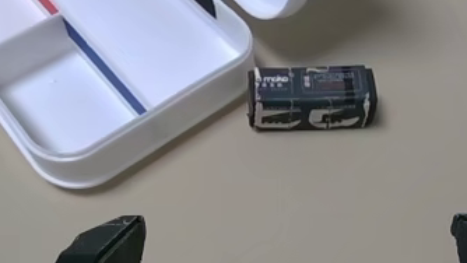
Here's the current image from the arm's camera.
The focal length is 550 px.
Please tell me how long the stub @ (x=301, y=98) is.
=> 0.042 m.
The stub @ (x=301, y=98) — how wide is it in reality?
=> 0.021 m.
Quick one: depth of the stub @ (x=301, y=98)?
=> 0.180 m.
